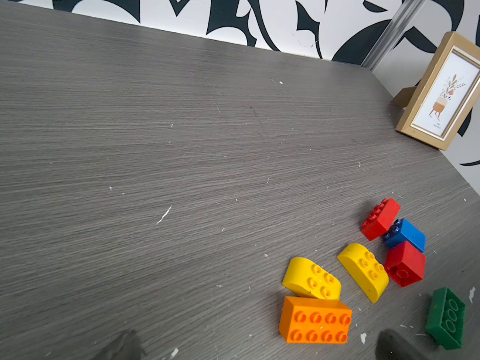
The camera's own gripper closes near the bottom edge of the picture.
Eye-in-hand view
From the hand's current position, the orange brick near (315, 321) is to the right.
In the pointing direction, the distance still to close between the jaws and the orange brick near (315, 321) is 9.1 centimetres.
Relative to the fingertips, the closer of the yellow brick near (357, 259) and the blue brick near (401, 233) is the yellow brick.
To be level with the green brick near (448, 308), the gripper must still advance 16.0 centimetres.
Taken left-right from the claw, the green brick near (448, 308) is located 24.3 centimetres right.
